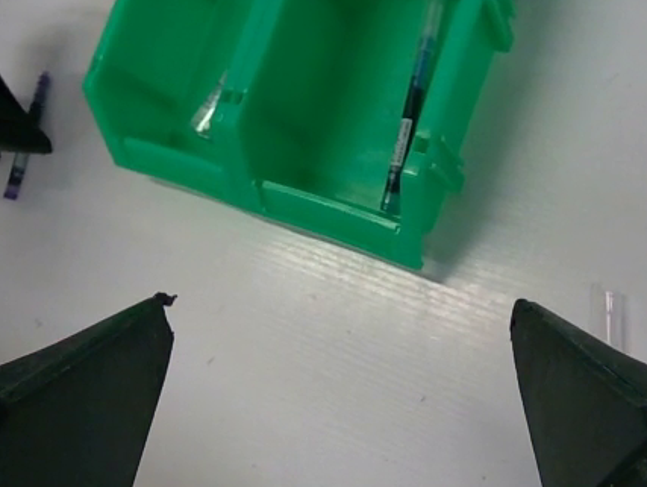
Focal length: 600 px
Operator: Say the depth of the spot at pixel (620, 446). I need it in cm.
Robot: 8.4 centimeters
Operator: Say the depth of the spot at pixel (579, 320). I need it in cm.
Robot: 30.4 centimeters
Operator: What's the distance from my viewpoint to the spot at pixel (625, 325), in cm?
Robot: 29.4 centimeters
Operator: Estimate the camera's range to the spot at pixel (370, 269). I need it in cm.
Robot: 36.1 centimeters
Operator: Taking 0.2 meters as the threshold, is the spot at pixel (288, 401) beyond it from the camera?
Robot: Yes
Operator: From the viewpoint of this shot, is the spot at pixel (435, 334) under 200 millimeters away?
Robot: No
